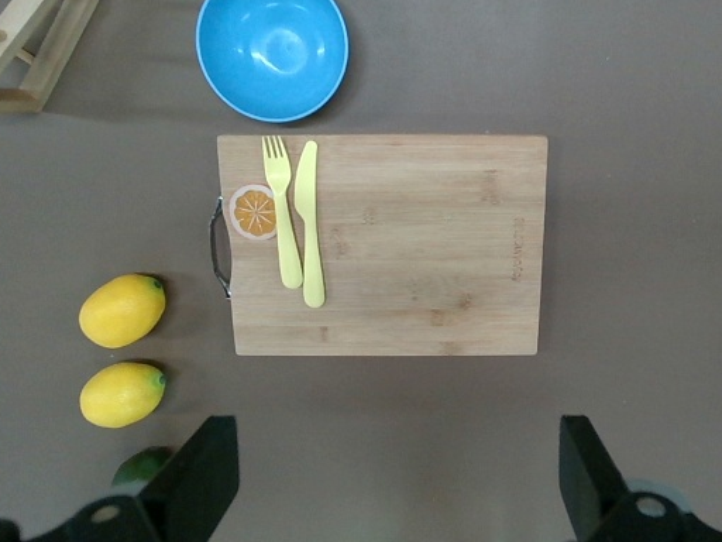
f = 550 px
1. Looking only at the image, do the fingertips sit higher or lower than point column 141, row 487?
Higher.
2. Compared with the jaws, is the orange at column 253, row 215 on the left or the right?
Left.
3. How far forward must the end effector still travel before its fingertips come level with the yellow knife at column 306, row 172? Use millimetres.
394 millimetres.
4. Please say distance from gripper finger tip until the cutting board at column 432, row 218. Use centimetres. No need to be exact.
40 centimetres.
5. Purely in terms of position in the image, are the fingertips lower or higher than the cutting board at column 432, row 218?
Lower.
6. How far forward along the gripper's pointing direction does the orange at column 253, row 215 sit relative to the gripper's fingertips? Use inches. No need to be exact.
16 inches.
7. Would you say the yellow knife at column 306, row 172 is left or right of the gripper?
Left.
